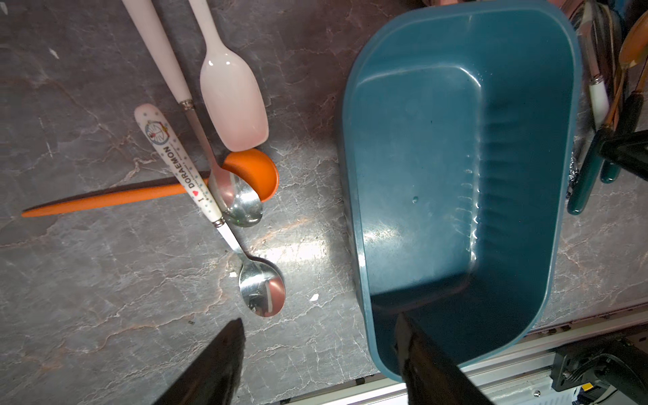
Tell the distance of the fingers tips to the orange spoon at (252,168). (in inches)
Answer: 4.6 inches.
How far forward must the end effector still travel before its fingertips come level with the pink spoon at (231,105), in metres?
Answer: 0.105 metres.
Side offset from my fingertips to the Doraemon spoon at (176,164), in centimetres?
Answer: Left: 9.6 centimetres.
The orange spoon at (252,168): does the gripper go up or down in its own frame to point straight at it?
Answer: Up.
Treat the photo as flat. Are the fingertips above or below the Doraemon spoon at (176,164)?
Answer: Below.
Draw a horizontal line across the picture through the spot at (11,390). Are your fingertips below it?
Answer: No.
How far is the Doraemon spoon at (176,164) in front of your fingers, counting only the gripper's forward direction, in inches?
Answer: 3.2 inches.
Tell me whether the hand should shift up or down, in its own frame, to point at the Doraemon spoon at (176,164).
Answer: Up.
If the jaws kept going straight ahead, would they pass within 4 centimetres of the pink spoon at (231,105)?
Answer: No.
